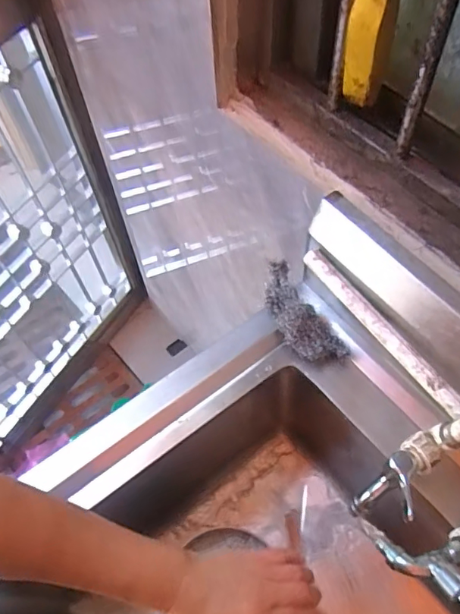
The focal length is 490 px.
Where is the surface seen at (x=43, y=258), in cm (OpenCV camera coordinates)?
(-41.1, -9.8, 116.5)

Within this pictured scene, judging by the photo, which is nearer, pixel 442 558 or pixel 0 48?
pixel 442 558

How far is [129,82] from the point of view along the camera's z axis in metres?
1.076

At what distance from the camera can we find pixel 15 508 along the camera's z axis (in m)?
0.353

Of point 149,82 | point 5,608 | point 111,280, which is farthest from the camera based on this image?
point 111,280

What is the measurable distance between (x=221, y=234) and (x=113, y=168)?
397 mm

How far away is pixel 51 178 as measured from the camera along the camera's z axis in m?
1.104

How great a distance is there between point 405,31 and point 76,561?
23.81 inches

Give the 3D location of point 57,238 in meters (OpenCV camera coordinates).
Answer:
(-0.384, -0.143, 1.182)

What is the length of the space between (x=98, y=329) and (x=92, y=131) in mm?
539

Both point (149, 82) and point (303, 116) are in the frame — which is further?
point (149, 82)

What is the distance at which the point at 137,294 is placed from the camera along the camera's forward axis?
1.523 metres

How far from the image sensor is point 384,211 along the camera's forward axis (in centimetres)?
55.6

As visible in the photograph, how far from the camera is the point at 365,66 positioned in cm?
53.8

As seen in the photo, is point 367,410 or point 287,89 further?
point 287,89

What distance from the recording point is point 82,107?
3.562 feet

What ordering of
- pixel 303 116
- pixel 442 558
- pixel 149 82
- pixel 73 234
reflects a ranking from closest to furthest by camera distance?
pixel 442 558 → pixel 303 116 → pixel 149 82 → pixel 73 234

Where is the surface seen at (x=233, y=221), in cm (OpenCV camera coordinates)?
(1.6, -23.7, 148.7)

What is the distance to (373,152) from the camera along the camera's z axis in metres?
0.581

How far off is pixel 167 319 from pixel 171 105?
586mm

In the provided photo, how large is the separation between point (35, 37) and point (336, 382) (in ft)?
2.617

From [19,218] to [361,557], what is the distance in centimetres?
90.9

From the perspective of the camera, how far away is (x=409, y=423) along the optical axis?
52.1 centimetres
